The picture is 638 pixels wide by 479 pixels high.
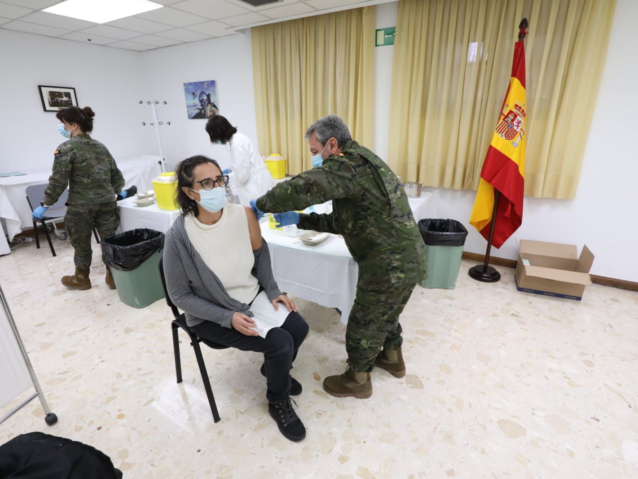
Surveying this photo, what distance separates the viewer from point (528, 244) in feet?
9.97

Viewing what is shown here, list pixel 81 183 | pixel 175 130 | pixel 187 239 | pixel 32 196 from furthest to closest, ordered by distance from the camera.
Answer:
pixel 175 130 > pixel 32 196 > pixel 81 183 > pixel 187 239

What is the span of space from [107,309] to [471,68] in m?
3.61

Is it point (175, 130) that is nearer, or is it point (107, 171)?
point (107, 171)

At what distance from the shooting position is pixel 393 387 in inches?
73.7

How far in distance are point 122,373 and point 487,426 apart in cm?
200

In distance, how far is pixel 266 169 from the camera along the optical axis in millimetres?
3493

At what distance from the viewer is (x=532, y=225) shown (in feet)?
10.2

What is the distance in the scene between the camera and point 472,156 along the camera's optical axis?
3.09 metres

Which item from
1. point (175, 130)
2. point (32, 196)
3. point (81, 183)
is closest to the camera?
point (81, 183)

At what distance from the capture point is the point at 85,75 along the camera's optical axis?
4.80 meters

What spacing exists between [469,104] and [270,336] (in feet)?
8.80

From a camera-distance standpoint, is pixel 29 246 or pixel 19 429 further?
pixel 29 246

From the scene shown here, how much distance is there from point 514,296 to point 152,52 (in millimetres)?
5843

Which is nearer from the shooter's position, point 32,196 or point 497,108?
point 497,108

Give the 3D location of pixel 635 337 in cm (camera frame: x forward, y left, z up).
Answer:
(225, -214, -66)

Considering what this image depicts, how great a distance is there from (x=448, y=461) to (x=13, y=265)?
166 inches

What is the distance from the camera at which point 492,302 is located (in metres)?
2.68

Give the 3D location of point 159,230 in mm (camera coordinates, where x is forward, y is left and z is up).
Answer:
(2868, 1348, 74)

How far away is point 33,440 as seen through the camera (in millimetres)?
810

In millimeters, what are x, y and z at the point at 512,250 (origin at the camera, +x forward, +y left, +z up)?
(3264, -1891, -103)

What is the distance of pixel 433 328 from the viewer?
2373mm

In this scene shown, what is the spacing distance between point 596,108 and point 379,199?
2.41 metres
